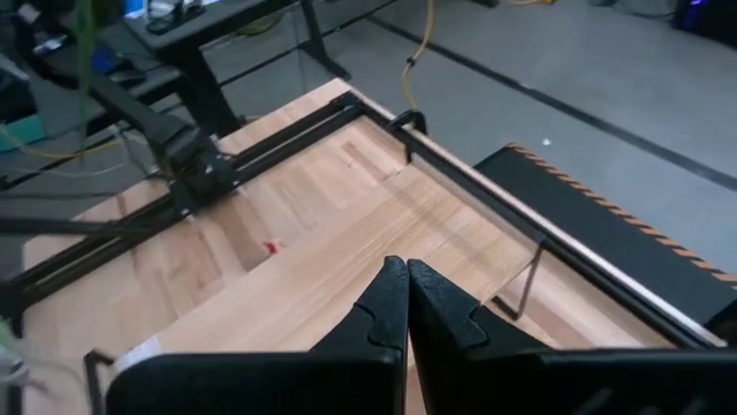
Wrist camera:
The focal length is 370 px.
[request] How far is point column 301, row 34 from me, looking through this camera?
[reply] Maybe 3154 mm.
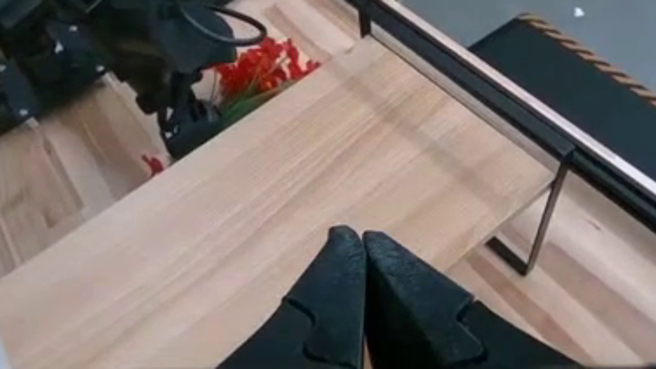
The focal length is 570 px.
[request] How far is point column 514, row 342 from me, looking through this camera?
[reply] Maybe 65 mm.
